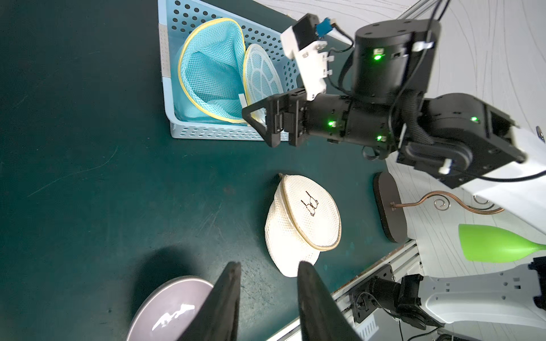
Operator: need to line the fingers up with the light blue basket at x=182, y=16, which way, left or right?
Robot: left
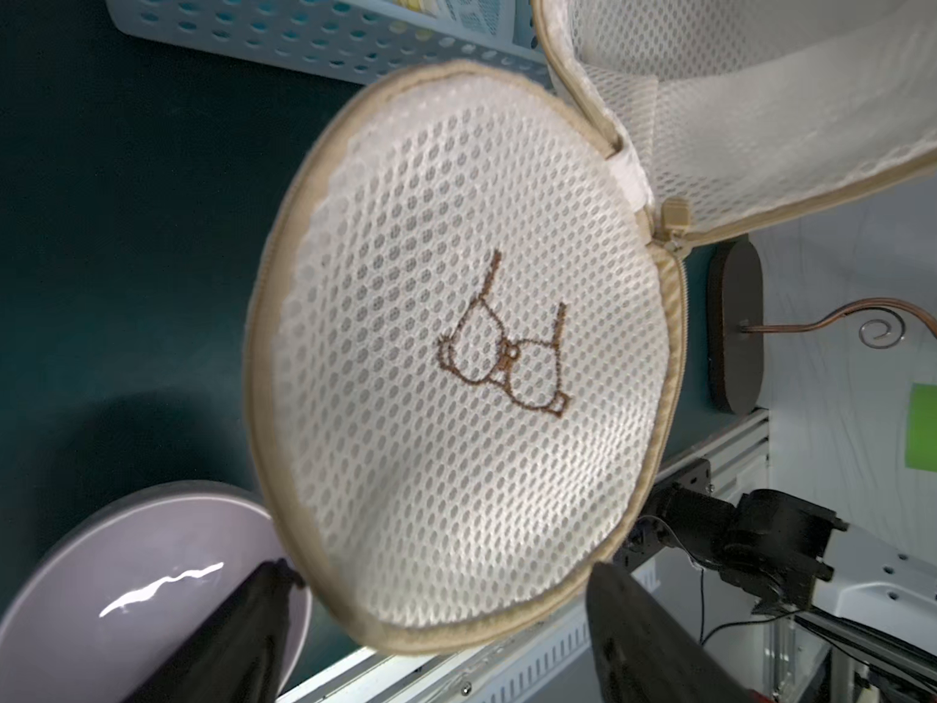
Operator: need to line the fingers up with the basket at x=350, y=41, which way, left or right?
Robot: left
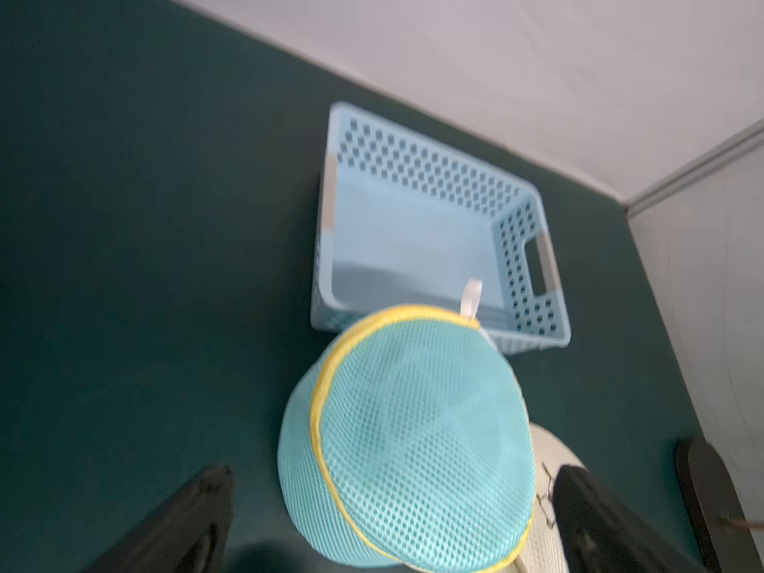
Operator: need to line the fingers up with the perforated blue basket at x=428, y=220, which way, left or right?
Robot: right
